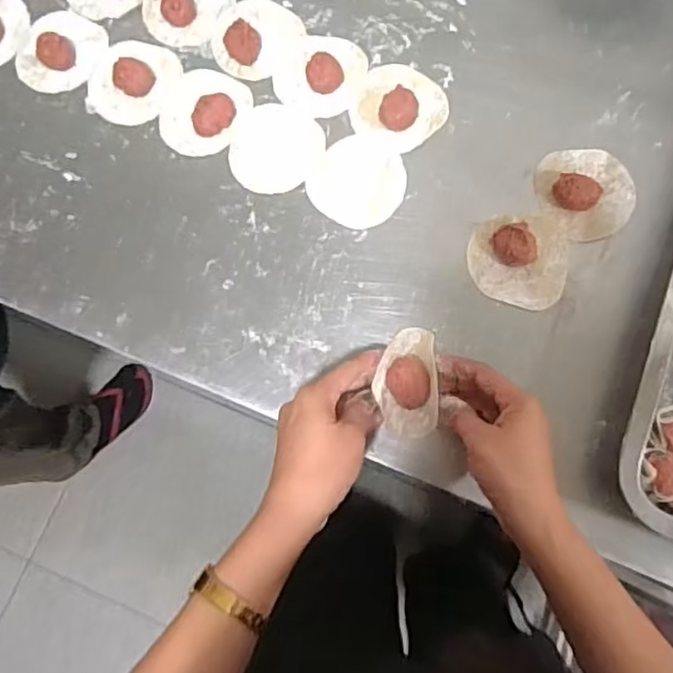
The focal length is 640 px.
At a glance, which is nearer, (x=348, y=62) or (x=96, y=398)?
(x=348, y=62)

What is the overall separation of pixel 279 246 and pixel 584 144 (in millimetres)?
278

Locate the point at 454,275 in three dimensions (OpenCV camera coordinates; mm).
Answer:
(99, -52, 519)

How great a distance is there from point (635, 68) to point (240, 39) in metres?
0.358

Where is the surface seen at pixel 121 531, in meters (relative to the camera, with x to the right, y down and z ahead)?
(-0.406, 0.363, 1.333)

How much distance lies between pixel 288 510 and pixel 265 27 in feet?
1.388

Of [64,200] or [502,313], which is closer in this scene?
[502,313]

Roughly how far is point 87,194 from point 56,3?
199 mm

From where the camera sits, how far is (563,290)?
505mm

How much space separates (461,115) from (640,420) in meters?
0.289

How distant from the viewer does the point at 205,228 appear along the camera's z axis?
1.802 feet

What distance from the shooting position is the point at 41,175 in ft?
1.873

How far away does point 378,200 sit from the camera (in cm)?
53.4

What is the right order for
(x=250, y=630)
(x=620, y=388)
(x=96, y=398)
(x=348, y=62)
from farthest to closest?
1. (x=96, y=398)
2. (x=348, y=62)
3. (x=620, y=388)
4. (x=250, y=630)

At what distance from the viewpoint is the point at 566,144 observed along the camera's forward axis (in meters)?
0.522

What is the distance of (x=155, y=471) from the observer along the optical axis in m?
1.339

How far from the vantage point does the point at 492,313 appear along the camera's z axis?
1.682 feet

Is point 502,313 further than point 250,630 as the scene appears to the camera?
Yes

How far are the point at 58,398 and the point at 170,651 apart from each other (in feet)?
3.624

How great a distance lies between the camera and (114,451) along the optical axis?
132.3cm

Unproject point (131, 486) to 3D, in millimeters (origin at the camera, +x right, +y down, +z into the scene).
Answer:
(-392, 279, 1335)

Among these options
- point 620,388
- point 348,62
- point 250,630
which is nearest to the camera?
point 250,630

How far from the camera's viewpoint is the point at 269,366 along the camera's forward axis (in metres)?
0.526
